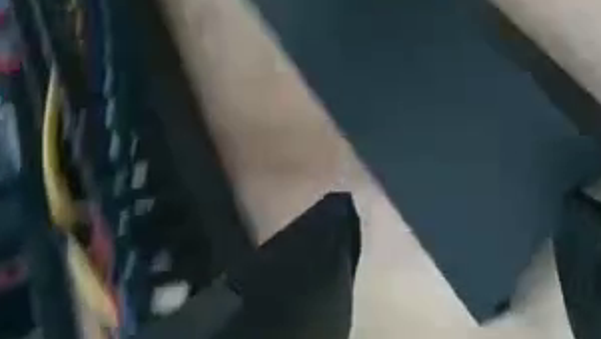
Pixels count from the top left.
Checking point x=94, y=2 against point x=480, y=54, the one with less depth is point x=480, y=54.
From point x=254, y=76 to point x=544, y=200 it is 11 cm.
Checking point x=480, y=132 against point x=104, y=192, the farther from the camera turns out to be point x=104, y=192.
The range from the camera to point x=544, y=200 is 11 cm.
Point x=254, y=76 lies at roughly 20 cm from the camera.
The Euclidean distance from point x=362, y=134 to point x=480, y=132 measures 4 cm.
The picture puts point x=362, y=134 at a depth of 14 cm.
